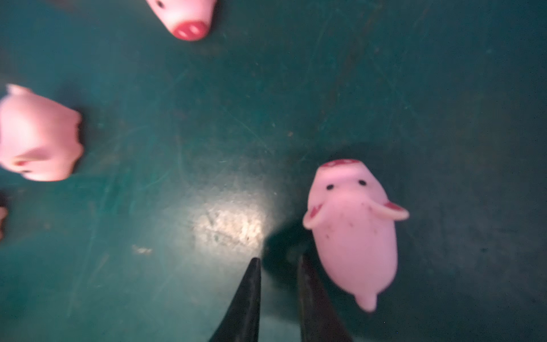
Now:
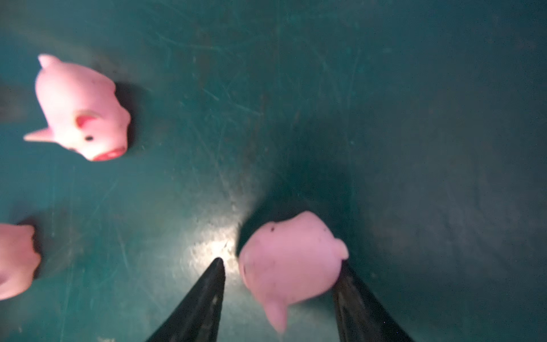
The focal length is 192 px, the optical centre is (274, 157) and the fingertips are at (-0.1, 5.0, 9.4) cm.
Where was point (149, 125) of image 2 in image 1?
[236, 11]
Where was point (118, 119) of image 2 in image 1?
out of view
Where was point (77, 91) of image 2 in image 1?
out of view
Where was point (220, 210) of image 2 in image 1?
[305, 121]
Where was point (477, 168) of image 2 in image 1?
out of view
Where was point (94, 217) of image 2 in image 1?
[152, 110]
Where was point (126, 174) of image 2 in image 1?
[199, 65]
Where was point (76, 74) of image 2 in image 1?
out of view
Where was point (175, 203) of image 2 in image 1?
[251, 104]
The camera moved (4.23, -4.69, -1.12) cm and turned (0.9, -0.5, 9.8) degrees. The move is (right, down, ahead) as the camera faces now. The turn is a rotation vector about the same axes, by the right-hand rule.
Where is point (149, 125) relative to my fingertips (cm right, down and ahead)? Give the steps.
Match in image 1: (236, 11)
Lens distortion: small
Without the rotation = (236, 11) rotated by (-0.9, 0.5, -9.8) degrees = (214, 24)
Disparity in y = 24 - 125 = -101 px
Pixels from centre = 24 - 157 = -133 px
Depth = (focal length · move down - pixels from centre · move ahead) / disparity = (192 · (-4.69) - (-133) · (-1.12)) / (-101) = (-900.48 - 148.96) / (-101) = -1049.44 / (-101) = 10.4 cm
Right of the camera = (x - centre x) · depth / focal length = (149 - 274) · 10.4 / 192 = -6.8 cm
Down from the camera = (y - centre y) · depth / focal length = (125 - 157) · 10.4 / 192 = -1.7 cm
Offset = (right, down, depth) - fingertips = (-6.8, -1.7, 10.4) - (-0.1, 5.0, 9.4) = (-6.7, -6.7, 1.0) cm
Would the fingertips close on that exact spot? no
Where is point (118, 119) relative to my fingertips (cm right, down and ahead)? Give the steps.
Match in image 1: out of view, so can't triangulate
Depth ≈ 10.1 cm
Right of the camera = (x - centre x) · depth / focal length = (118 - 274) · 10.1 / 192 = -8.2 cm
Down from the camera = (y - centre y) · depth / focal length = (119 - 157) · 10.1 / 192 = -2.0 cm
Offset = (right, down, depth) - fingertips = (-8.2, -2.0, 10.1) - (-0.1, 5.0, 9.4) = (-8.1, -7.0, 0.7) cm
Would the fingertips close on that exact spot? no
